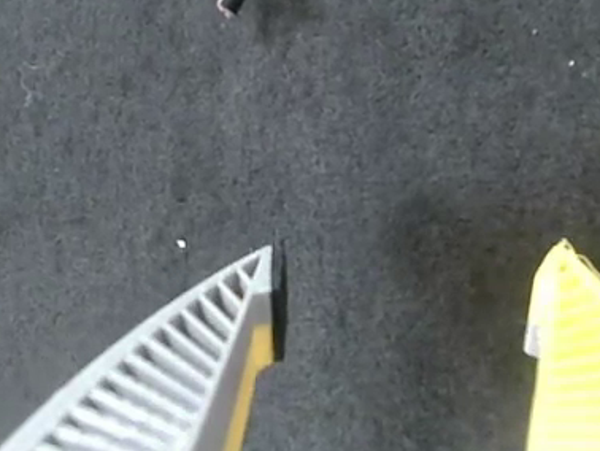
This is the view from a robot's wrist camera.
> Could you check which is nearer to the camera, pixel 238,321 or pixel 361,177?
It's pixel 238,321.
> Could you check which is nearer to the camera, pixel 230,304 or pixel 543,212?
It's pixel 230,304.
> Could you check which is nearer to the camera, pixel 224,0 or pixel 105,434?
It's pixel 105,434.
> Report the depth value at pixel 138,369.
Pixel 138,369 sits about 9.9 centimetres away.
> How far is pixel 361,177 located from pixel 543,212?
roughly 3.7 centimetres
